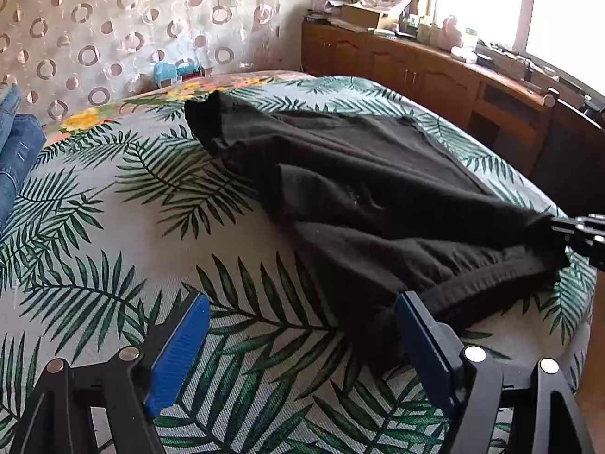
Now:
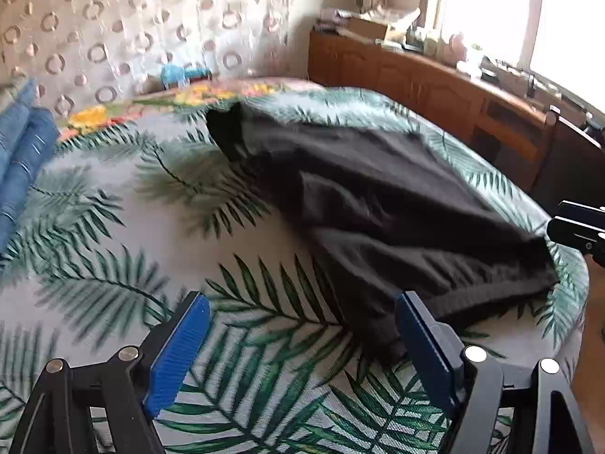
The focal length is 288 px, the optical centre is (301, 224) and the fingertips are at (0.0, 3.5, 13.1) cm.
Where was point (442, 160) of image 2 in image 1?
[437, 144]
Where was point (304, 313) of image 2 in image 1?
[286, 317]
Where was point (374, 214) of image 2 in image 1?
[363, 205]
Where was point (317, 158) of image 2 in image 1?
[301, 149]
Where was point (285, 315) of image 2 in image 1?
[265, 320]
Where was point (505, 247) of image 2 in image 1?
[506, 232]
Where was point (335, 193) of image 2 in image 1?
[318, 184]
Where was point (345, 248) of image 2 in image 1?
[334, 242]
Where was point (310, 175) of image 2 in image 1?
[290, 166]
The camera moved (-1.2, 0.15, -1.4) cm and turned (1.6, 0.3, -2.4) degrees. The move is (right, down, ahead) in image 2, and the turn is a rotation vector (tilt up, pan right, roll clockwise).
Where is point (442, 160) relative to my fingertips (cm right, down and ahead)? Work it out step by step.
Match in image 1: (437, 144)
Lens distortion: too large to triangulate
Depth ≈ 28.8 cm
Right of the camera ≈ 15.8 cm
Down from the camera ≈ -7.2 cm
Offset = (right, down, depth) - fingertips = (15.8, -7.2, 28.8) - (0.0, 3.5, 13.1) = (15.8, -10.7, 15.7) cm
Would closing now pinch that exact spot? no
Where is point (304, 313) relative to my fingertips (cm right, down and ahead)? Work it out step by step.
Match in image 1: (286, 317)
Lens distortion: small
Without the rotation = (286, 317) rotated by (-1.6, -0.3, 2.4) degrees = (280, 325)
Shift in x = 280 - 304 = -24 px
Pixels from centre = 280 - 301 = -21 px
Depth = (focal length × move right - pixels from centre × move ahead) / shift = (288 × (-1.2) - (-21) × (-1.4)) / (-24) = (-345.6 - 29.4) / (-24) = -375 / (-24) = 15.6 cm
Right of the camera ≈ 0.2 cm
Down from the camera ≈ 5.0 cm
Offset = (right, down, depth) - fingertips = (0.2, 5.0, 15.6) - (0.0, 3.5, 13.1) = (0.2, 1.5, 2.5) cm
Would closing now pinch that exact spot? no
